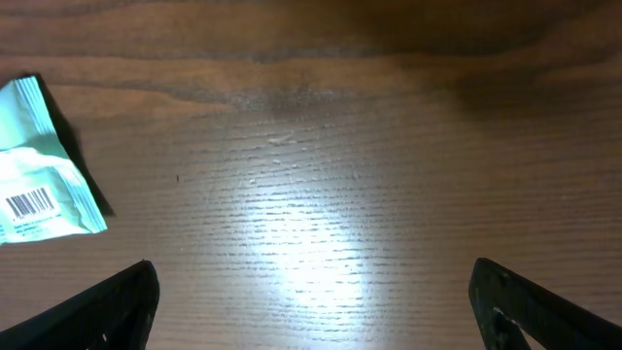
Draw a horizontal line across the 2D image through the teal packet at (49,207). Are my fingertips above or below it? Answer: below
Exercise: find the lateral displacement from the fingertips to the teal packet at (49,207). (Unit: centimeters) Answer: 14.0 cm to the left
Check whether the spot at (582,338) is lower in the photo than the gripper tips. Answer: yes
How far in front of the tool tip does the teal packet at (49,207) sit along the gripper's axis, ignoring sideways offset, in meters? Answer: 0.072 m
